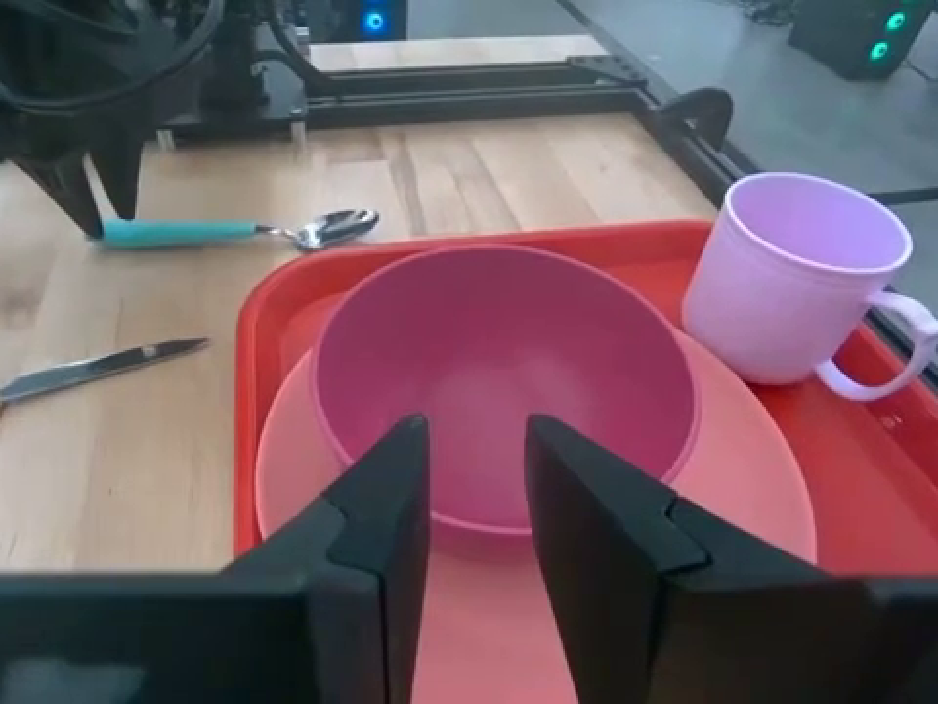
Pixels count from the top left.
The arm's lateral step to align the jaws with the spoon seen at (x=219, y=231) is 14.7 cm to the left.
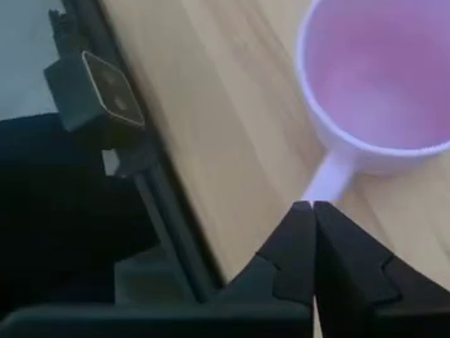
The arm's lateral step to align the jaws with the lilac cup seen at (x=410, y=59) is 6.7 cm to the right.
